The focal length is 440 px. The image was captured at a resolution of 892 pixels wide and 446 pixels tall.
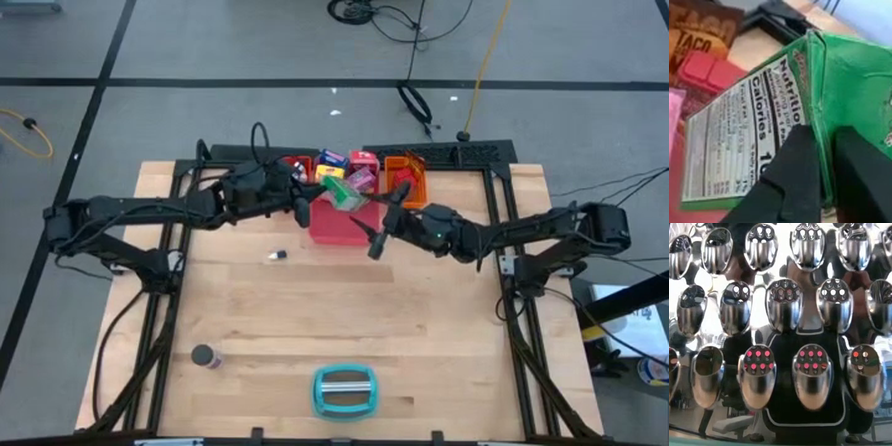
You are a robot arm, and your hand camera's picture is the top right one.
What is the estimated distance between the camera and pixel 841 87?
0.11 metres

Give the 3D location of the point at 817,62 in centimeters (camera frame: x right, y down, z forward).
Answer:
(0.9, -1.2, 10.5)

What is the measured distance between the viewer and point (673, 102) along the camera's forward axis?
0.945 feet

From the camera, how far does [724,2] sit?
2366 millimetres

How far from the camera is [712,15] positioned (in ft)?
1.34

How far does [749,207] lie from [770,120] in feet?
0.16

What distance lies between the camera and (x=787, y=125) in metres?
0.11

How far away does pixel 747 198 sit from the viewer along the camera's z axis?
7.1 cm

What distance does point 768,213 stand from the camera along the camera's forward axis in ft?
0.22

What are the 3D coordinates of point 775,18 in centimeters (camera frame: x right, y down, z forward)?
(-0.7, -14.2, 64.8)

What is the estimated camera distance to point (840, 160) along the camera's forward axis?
91 millimetres

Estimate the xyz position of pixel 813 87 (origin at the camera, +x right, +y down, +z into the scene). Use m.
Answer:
(0.008, -0.006, 0.103)

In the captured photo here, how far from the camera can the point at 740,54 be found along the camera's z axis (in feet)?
1.89
